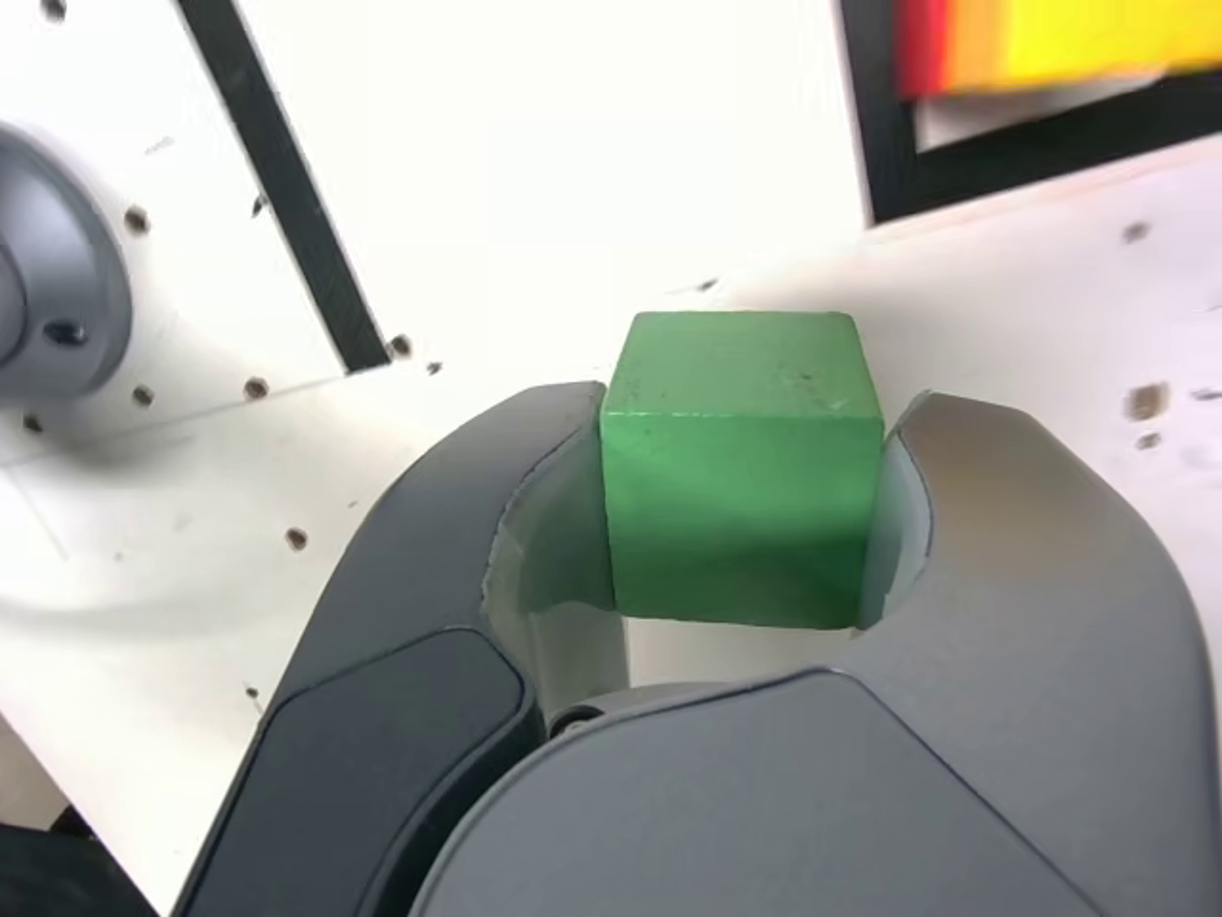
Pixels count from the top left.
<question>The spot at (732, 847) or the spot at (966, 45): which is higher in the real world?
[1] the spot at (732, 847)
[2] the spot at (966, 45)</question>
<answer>1</answer>
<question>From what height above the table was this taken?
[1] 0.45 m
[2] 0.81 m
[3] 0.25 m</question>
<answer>3</answer>
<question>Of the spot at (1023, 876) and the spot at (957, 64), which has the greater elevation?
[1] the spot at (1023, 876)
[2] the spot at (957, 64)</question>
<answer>1</answer>
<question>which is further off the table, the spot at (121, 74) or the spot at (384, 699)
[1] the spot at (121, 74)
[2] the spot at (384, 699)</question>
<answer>2</answer>
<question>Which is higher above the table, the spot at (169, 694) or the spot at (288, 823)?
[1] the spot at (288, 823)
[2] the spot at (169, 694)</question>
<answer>1</answer>
